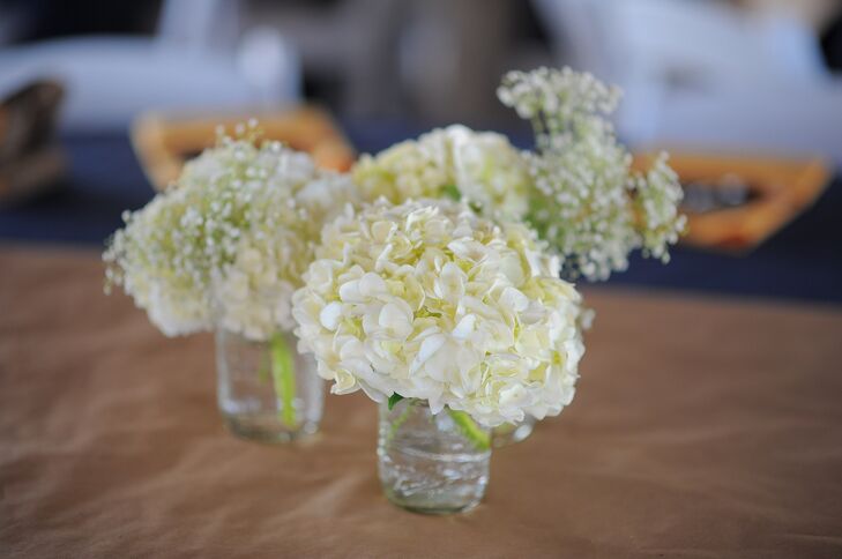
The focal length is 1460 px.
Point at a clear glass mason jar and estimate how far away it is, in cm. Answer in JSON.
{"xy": [432, 457], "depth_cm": 97.9}
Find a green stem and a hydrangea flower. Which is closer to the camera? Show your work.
Green stem: pixel (283, 378), depth ~ 107.5 cm
Hydrangea flower: pixel (440, 311), depth ~ 89.3 cm
Compare the depths: 89.3 < 107.5
Closer to the camera: hydrangea flower
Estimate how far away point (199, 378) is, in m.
1.232
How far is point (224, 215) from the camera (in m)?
0.990
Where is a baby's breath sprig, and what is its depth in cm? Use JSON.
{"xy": [590, 177], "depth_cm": 103.1}
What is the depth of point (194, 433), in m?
1.111
